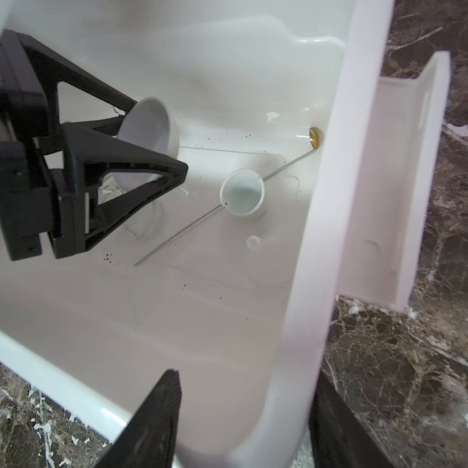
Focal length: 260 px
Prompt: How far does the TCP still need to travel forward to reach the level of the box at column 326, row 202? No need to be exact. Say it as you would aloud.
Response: Two centimetres.

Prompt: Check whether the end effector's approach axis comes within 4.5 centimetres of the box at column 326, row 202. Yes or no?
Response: No.

